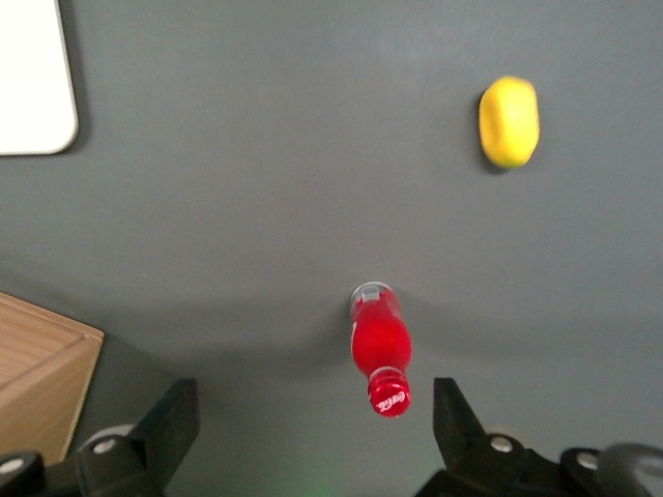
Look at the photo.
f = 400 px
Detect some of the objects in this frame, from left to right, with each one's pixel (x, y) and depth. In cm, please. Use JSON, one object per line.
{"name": "white plastic tray", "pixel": [38, 113], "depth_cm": 39.4}
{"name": "wooden box", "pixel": [48, 359], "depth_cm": 37.4}
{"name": "red soda bottle", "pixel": [381, 348], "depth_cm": 29.2}
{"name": "yellow mango", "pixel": [509, 125], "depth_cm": 35.8}

